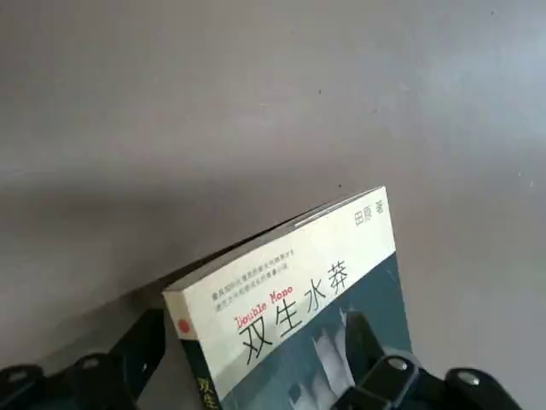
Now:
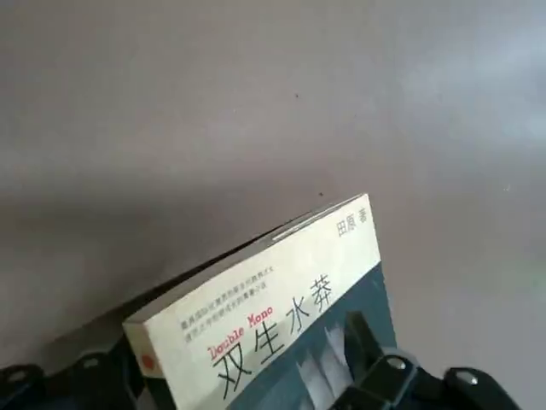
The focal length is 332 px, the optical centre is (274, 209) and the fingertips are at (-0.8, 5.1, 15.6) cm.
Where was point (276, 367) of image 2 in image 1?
[294, 341]
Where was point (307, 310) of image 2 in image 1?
[324, 292]
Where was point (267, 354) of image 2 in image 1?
[286, 328]
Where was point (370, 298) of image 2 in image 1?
[384, 286]
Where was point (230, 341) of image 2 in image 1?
[254, 314]
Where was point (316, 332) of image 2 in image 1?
[332, 312]
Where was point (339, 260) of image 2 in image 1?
[356, 247]
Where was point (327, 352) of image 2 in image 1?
[341, 331]
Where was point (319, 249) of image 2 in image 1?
[337, 237]
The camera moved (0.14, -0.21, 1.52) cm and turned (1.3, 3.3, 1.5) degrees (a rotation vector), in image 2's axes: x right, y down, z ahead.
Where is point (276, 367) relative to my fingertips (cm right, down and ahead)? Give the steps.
Match in image 1: (294, 341)
Lens distortion: small
With the camera's turn undone = (294, 341) rotated by (-1.3, -3.3, -1.5) degrees = (279, 349)
Disparity in y = 349 - 367 = -18 px
Pixels from centre = 349 - 209 = 140 px
Depth = (focal length * move down - pixels from centre * move ahead) / disparity = (332 * (-0.21) - 140 * 1.52) / (-18) = (-69.72 - 212.8) / (-18) = -282.52 / (-18) = 15.7 cm
Right of the camera = (x - centre x) * depth / focal length = (276 - 274) * 15.7 / 332 = 0.1 cm
Down from the camera = (y - centre y) * depth / focal length = (367 - 209) * 15.7 / 332 = 7.5 cm
From the fingertips = (right, down, depth) - fingertips = (0.1, 7.5, 15.7) - (-0.8, 5.1, 15.6) = (0.9, 2.4, 0.1) cm
Between the fingers? no
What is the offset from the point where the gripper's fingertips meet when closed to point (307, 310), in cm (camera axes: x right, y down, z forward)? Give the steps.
Match in image 1: (324, 292)
Lens distortion: small
With the camera's turn undone = (324, 292) rotated by (-1.3, -3.3, -1.5) degrees = (307, 298)
Disparity in y = 298 - 310 = -12 px
Pixels from centre = 298 - 209 = 89 px
Depth = (focal length * move down - pixels from centre * move ahead) / disparity = (332 * (-0.21) - 89 * 1.52) / (-12) = (-69.72 - 135.28) / (-12) = -205 / (-12) = 17.1 cm
Right of the camera = (x - centre x) * depth / focal length = (307 - 274) * 17.1 / 332 = 1.7 cm
Down from the camera = (y - centre y) * depth / focal length = (310 - 209) * 17.1 / 332 = 5.2 cm
From the fingertips = (right, down, depth) - fingertips = (1.7, 5.2, 17.1) - (-0.8, 5.1, 15.6) = (2.5, 0.1, 1.5) cm
Between the fingers? no
